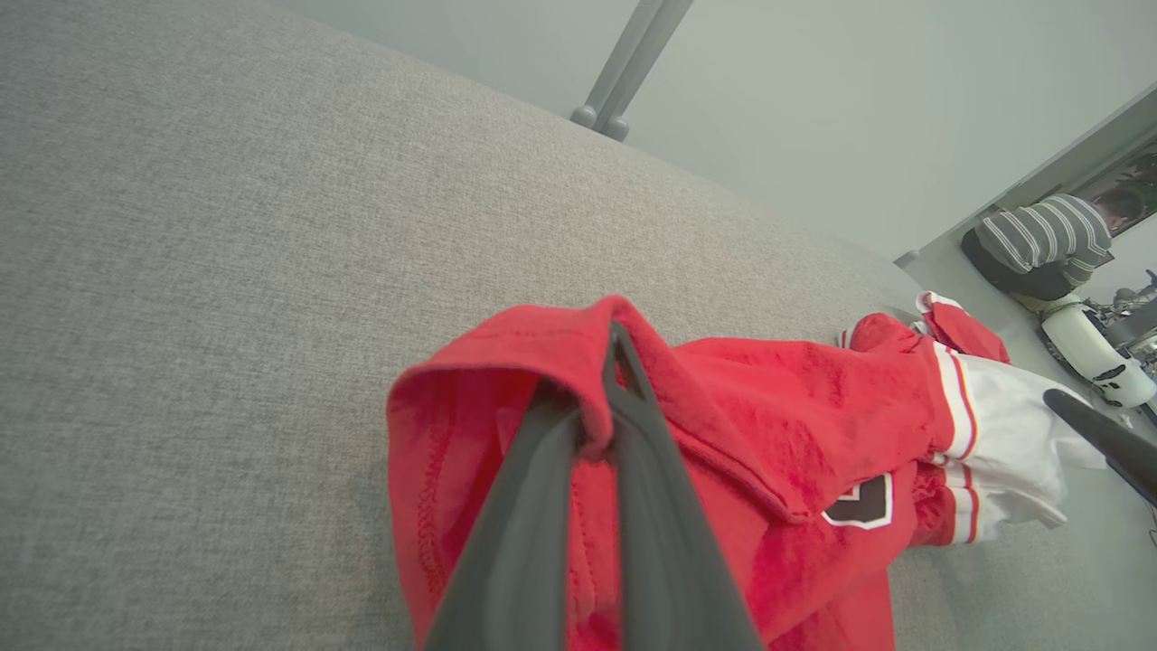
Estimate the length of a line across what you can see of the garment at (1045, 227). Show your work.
Real size ≈ 34.1 cm
Opposite edges: (1036, 267), (1053, 195)
Apparent size = √((1053 − 1036)² + (267 − 195)²) = 74 px
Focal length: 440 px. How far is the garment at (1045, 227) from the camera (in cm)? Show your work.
Depth = focal length × real size / apparent size = 440 × 34.1 / 74 = 202.8 cm
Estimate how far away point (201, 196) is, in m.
0.166
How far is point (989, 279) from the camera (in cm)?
218.2
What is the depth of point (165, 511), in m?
0.115
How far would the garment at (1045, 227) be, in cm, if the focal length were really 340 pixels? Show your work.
Depth = focal length × real size / apparent size = 340 × 34.1 / 74 = 156.7 cm
